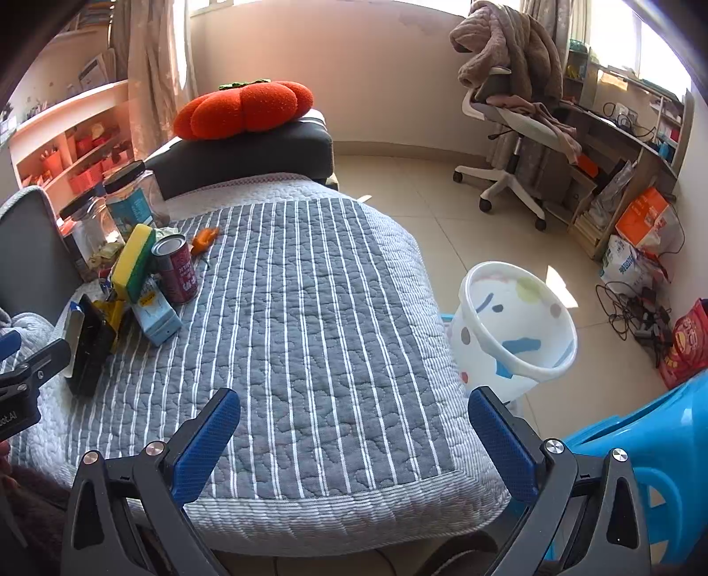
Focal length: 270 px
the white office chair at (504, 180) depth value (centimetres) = 113.4
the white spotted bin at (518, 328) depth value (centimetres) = 40.8
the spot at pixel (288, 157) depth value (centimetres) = 56.2
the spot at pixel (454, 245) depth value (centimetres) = 91.8
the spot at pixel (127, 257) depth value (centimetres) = 23.6
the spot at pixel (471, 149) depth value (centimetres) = 149.1
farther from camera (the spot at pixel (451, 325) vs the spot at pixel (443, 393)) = spot at pixel (451, 325)
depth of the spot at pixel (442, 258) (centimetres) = 86.7
